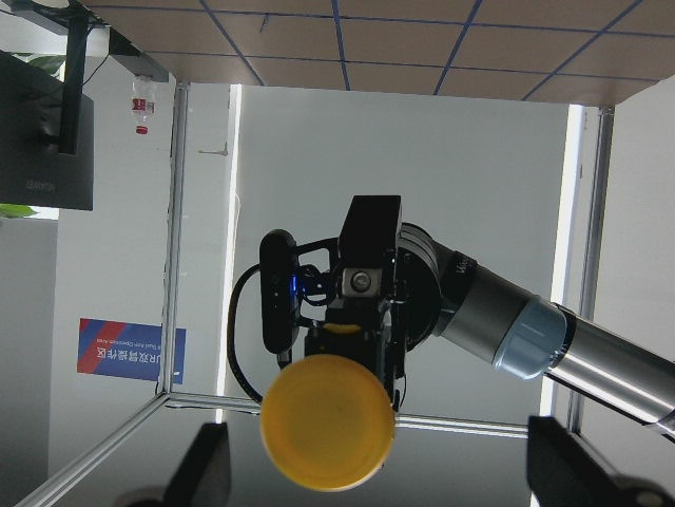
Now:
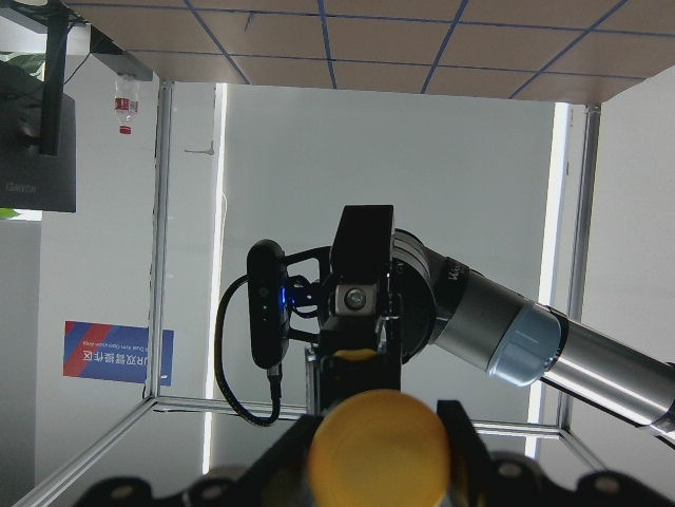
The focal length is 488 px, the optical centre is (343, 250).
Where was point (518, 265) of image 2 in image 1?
[530, 268]
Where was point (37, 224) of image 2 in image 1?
[54, 223]
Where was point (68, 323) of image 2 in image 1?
[82, 321]
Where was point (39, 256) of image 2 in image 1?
[56, 253]
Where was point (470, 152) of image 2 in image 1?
[483, 154]
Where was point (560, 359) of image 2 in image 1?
[567, 355]
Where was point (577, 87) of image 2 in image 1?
[590, 89]
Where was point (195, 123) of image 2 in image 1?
[210, 123]
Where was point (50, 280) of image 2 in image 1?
[66, 277]
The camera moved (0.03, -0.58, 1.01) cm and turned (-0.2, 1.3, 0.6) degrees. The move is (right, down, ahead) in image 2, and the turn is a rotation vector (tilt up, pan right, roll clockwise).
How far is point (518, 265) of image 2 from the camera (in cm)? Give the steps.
Match in image 1: (530, 268)
Lens distortion: small
Without the rotation = (530, 268) rotated by (0.2, -1.3, -0.6) degrees = (518, 264)
Disparity in y = 264 - 265 = -1 px, too small to triangulate
Depth ≈ 228.5 cm
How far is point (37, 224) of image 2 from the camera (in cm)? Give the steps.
Match in image 1: (54, 223)
Lens distortion: small
Without the rotation = (54, 223) rotated by (0.2, -1.3, -0.6) degrees = (38, 224)
Disparity in x = 38 - 37 = 1 px, too small to triangulate
Depth ≈ 244.8 cm
